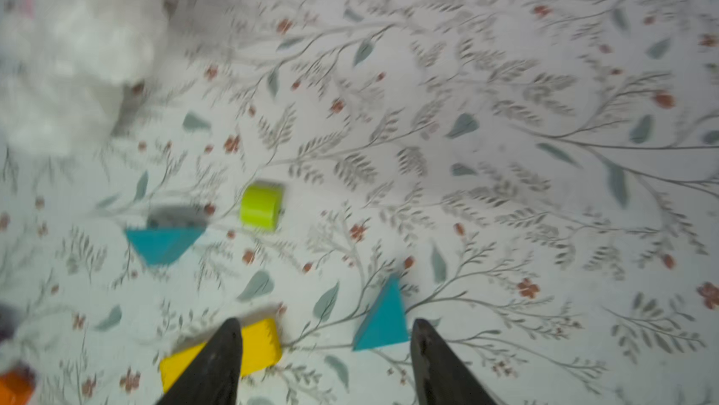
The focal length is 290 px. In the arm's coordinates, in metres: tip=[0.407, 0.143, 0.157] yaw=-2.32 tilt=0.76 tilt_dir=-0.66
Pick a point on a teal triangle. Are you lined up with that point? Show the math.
Teal triangle: at (383, 319)
Spot straight below the gripper: (343, 295)
Offset right in the image ≈ 0.030 m
Offset up in the image ≈ -0.012 m
Image right, in the arm's axes = (cos(yaw), sin(yaw)) = (cos(-2.32), sin(-2.32)) = (-0.681, -0.732)
Image up, in the arm's axes = (-sin(yaw), cos(yaw)) = (0.732, -0.681)
Move = offset right × image right + offset up × image up = 0.030 × (-0.681, -0.732) + (-0.012) × (0.732, -0.681) = (-0.029, -0.014) m
New position = tip + move = (0.407, 0.143) + (-0.029, -0.014) = (0.378, 0.129) m
Distance to move = √((-0.029)² + (-0.014)²) = 0.032 m
Lined up (within 0.02 m)? 0.032 ≥ 0.02, so no
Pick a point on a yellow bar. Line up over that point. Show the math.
Yellow bar: at (262, 346)
Spot straight below the gripper: (343, 295)
Offset right in the image ≈ -0.061 m
Offset up in the image ≈ -0.033 m
Image right, in the arm's axes = (cos(yaw), sin(yaw)) = (cos(-2.32), sin(-2.32)) = (-0.681, -0.732)
Image up, in the arm's axes = (-sin(yaw), cos(yaw)) = (0.732, -0.681)
Move = offset right × image right + offset up × image up = -0.061 × (-0.681, -0.732) + (-0.033) × (0.732, -0.681) = (0.017, 0.067) m
New position = tip + move = (0.407, 0.143) + (0.017, 0.067) = (0.424, 0.210) m
Distance to move = √(0.017² + 0.067²) = 0.069 m
Lined up already (within 0.02 m)? 0.069 ≥ 0.02, so no
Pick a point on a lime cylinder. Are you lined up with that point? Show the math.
Lime cylinder: at (261, 206)
Spot straight below the gripper: (343, 295)
Offset right in the image ≈ -0.068 m
Offset up in the image ≈ 0.065 m
Image right, in the arm's axes = (cos(yaw), sin(yaw)) = (cos(-2.32), sin(-2.32)) = (-0.681, -0.732)
Image up, in the arm's axes = (-sin(yaw), cos(yaw)) = (0.732, -0.681)
Move = offset right × image right + offset up × image up = -0.068 × (-0.681, -0.732) + 0.065 × (0.732, -0.681) = (0.094, 0.006) m
New position = tip + move = (0.407, 0.143) + (0.094, 0.006) = (0.501, 0.149) m
Distance to move = √(0.094² + 0.006²) = 0.094 m
Lined up (within 0.02 m)? 0.094 ≥ 0.02, so no
